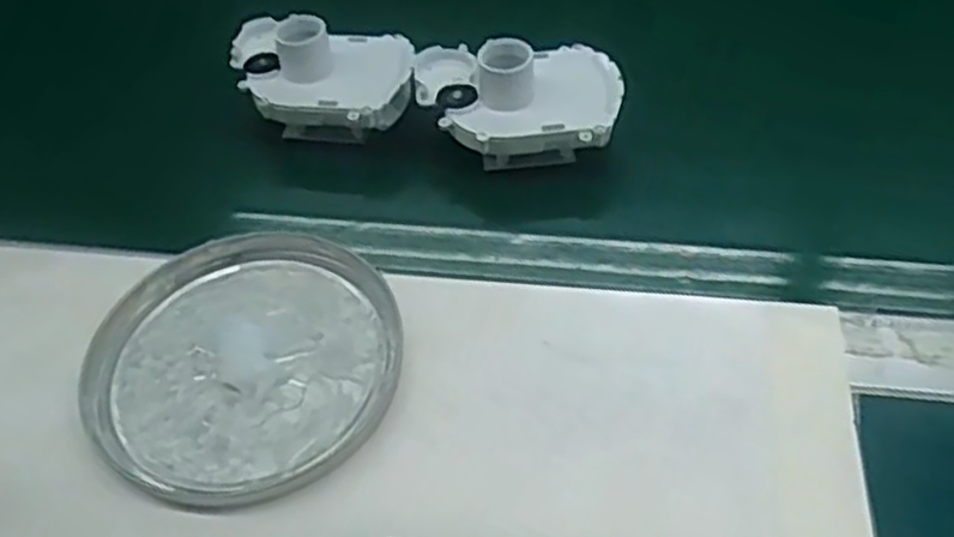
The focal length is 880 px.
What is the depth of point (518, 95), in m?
0.424
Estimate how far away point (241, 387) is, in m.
0.369
